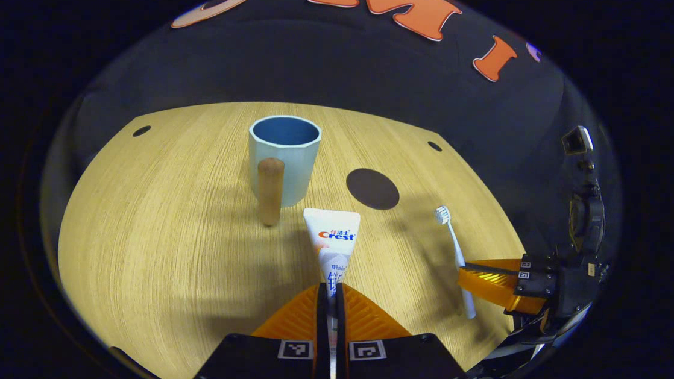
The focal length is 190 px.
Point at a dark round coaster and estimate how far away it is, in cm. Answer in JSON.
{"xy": [373, 188], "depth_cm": 34.2}
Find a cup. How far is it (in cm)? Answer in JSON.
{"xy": [285, 136], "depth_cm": 23.9}
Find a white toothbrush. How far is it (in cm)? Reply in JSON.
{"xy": [469, 303], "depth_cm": 20.5}
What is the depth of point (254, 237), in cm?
22.8
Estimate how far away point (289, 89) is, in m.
0.455
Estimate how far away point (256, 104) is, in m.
0.464
